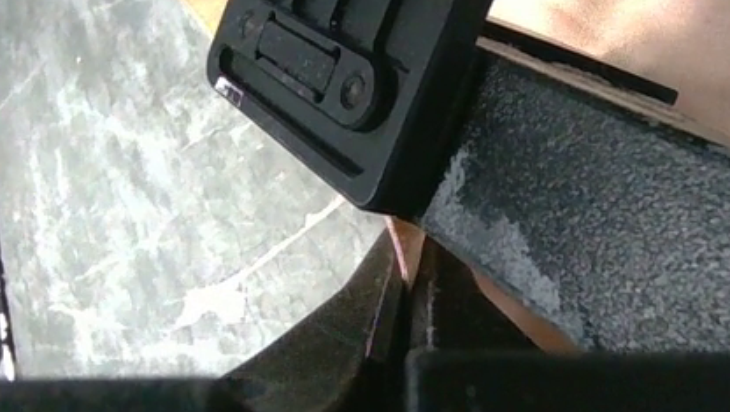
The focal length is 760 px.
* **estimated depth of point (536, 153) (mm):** 74
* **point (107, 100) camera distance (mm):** 298
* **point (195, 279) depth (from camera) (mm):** 253
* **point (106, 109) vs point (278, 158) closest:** point (278, 158)
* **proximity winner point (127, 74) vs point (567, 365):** point (567, 365)
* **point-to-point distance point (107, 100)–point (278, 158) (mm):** 100
